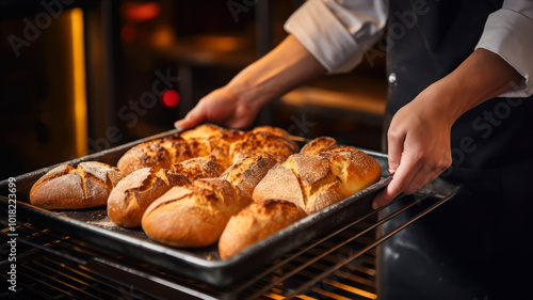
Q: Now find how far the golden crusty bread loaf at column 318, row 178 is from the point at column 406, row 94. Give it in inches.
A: 14 inches
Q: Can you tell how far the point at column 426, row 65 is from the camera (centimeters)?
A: 151 centimeters
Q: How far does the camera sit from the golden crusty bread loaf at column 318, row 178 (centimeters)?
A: 126 centimeters
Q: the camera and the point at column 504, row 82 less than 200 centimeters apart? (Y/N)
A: Y
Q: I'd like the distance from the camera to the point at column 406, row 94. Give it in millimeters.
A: 1555 millimeters
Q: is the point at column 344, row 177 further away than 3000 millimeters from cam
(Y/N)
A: N
